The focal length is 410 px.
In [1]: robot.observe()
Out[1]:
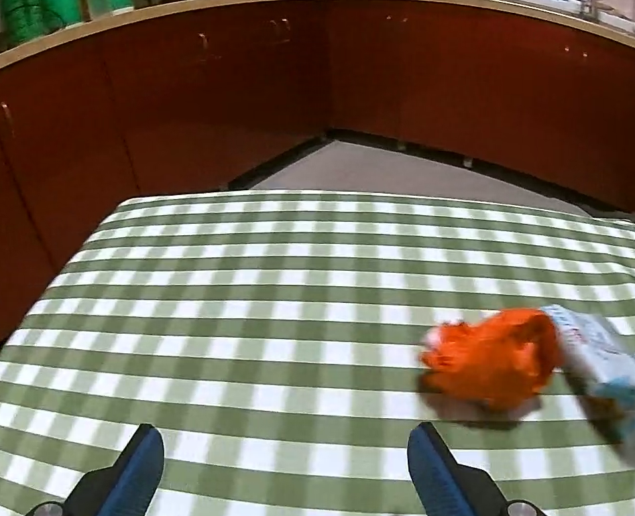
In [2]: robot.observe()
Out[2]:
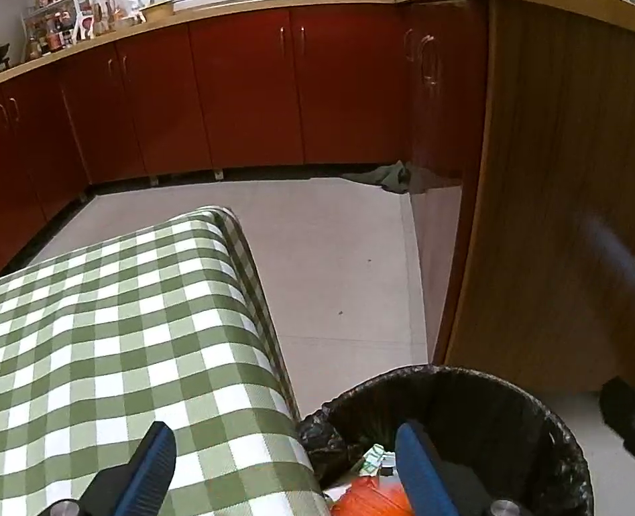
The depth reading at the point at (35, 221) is 56 inches.
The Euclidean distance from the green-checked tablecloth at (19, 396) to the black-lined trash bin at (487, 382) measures 12 inches.
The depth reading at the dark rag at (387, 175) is 63 inches.
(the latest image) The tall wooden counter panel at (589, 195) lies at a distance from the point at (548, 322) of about 10 inches.
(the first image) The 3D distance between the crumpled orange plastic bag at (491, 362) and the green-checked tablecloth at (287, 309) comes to 4 inches.
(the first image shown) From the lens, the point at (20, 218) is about 34 inches away.
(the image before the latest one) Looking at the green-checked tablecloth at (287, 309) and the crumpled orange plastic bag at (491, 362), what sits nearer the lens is the crumpled orange plastic bag.
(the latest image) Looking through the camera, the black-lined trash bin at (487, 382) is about 11 inches away.
